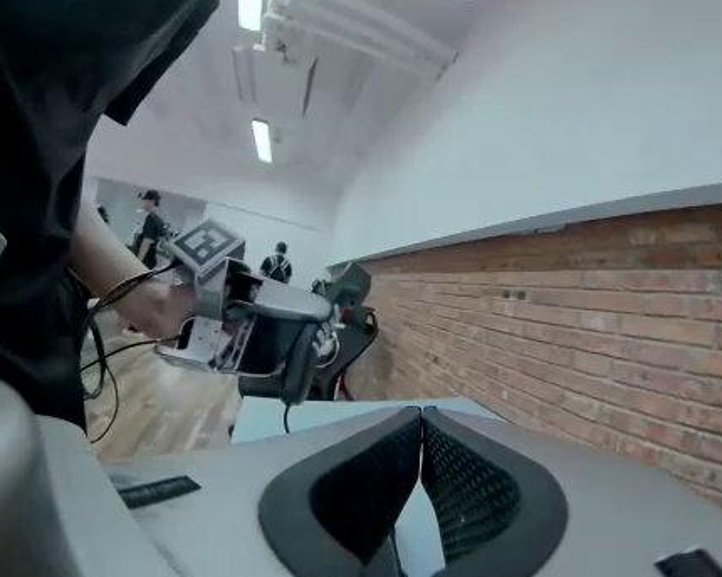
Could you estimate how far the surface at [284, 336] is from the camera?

0.27 m

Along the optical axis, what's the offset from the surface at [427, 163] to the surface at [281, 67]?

0.68 m

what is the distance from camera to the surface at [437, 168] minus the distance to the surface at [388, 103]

-0.98 m

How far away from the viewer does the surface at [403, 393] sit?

1.44 m

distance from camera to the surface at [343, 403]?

0.80 m

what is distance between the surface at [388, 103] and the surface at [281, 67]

1.14 m

